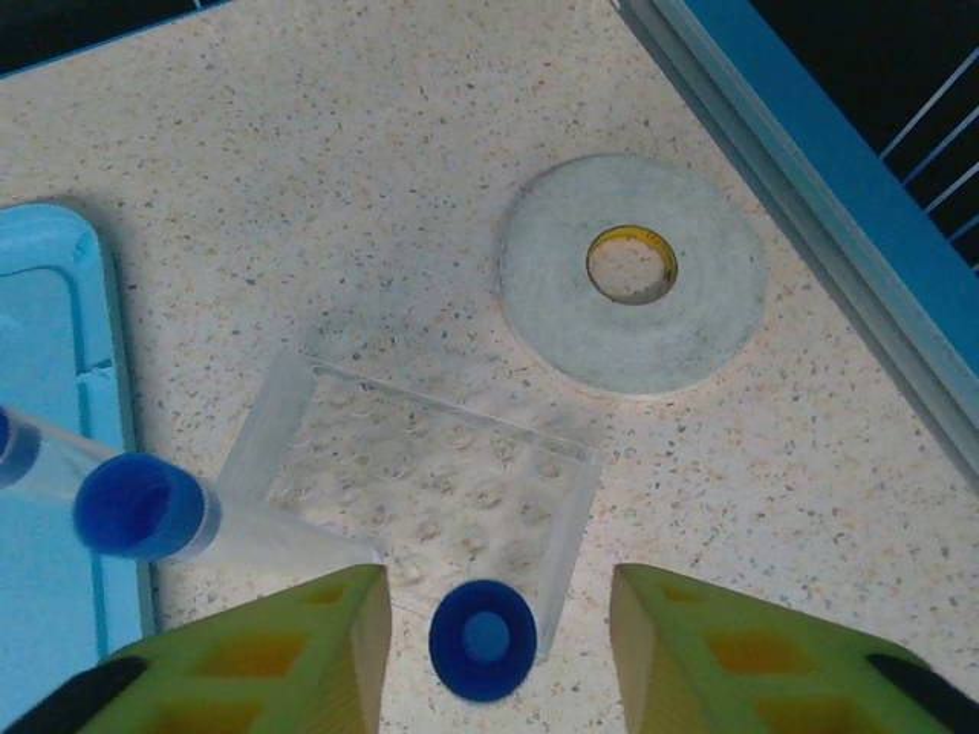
The blue cap at column 141, row 508 and the blue lid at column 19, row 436 differ in distance from the gripper's fingertips, and the closer object is the blue cap.
the on-screen vertical direction for getting the blue tray at column 72, row 604 to the blue lid is up
Direction to move the gripper sideways, toward the blue tray at column 72, row 604: left.
With the blue cap at column 141, row 508 as reference, camera depth of the blue tray at column 72, row 604: farther.
